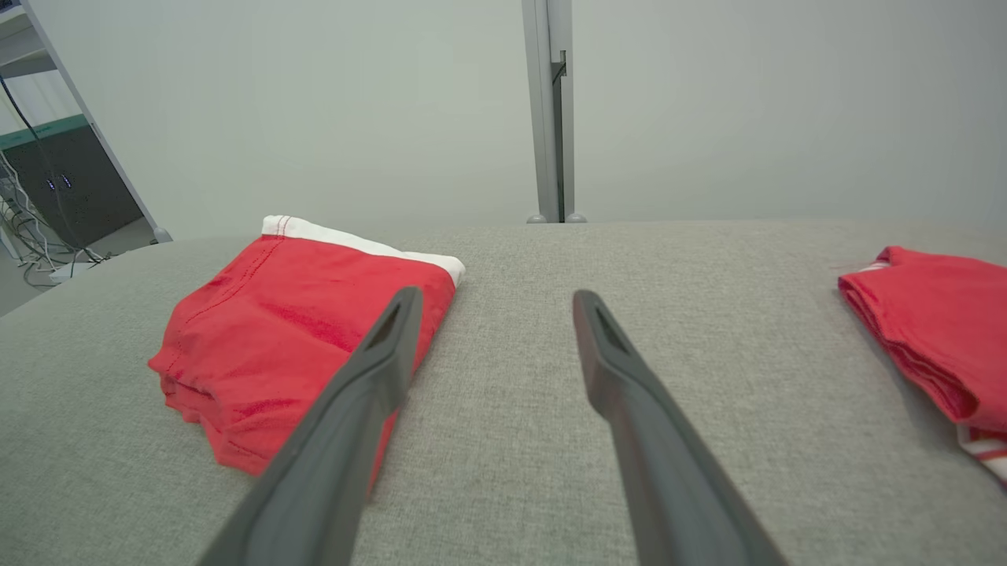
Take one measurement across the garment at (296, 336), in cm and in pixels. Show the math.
Physical size ≈ 15.2 cm
Opposite edges: (203, 428), (388, 247)
Size in the image = √((388 − 203)² + (428 − 247)²) = 259 px
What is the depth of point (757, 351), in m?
0.21
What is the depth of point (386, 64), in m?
0.62
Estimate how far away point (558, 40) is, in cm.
54.9
